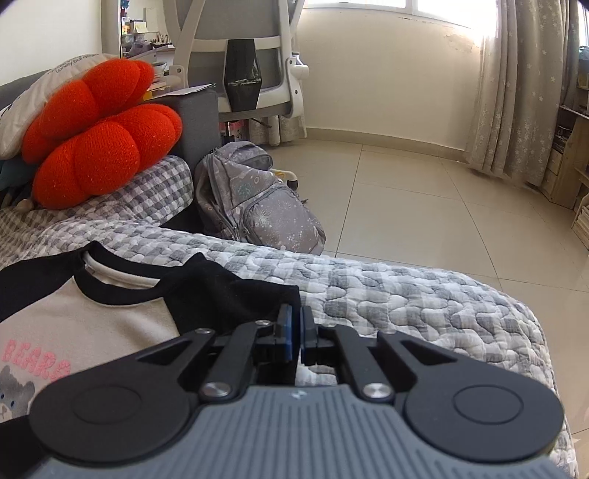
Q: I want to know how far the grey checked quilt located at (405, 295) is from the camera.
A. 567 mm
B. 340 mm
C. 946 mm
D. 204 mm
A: D. 204 mm
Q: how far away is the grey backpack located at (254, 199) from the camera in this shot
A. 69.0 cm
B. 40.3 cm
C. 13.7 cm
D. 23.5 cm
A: A. 69.0 cm
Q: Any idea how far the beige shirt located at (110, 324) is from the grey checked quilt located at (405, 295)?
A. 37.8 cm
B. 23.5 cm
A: B. 23.5 cm
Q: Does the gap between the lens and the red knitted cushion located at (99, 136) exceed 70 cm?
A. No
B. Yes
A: A. No
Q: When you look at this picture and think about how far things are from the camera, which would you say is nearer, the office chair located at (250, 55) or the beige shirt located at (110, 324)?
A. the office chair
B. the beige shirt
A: B. the beige shirt
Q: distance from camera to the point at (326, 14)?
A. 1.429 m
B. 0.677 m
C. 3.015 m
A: A. 1.429 m
